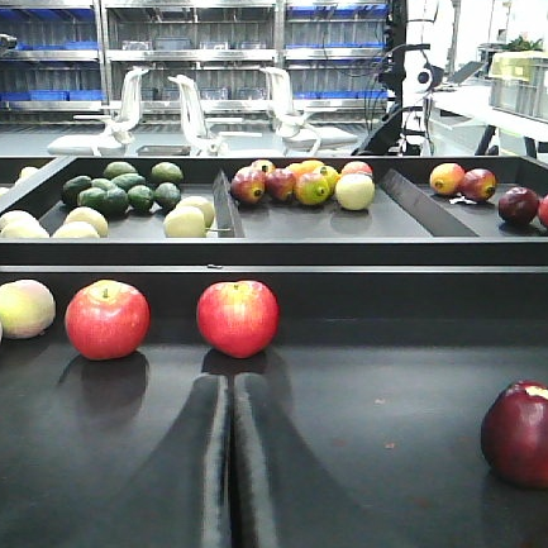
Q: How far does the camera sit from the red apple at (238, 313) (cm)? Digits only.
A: 72
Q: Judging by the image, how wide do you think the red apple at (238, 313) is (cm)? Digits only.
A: 10
